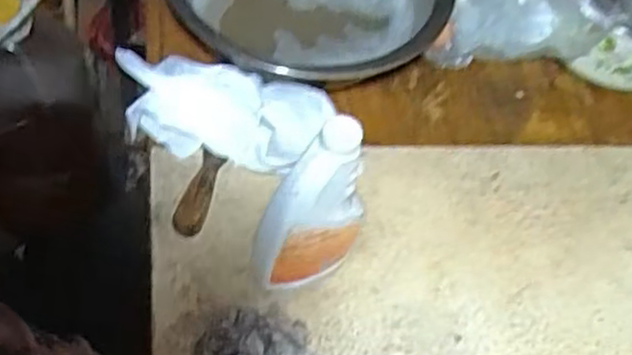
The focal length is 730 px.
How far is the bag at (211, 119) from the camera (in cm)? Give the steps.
Edge pixels: (121, 69), (334, 106)
True span ~ 22.3 cm
Span in pixels = sqrt((334 - 121)**2 + (106 - 69)**2) = 216 px
Distance from the camera = focal length * true span / span in pixels = 730 * 22.3 / 216 = 75.4 cm
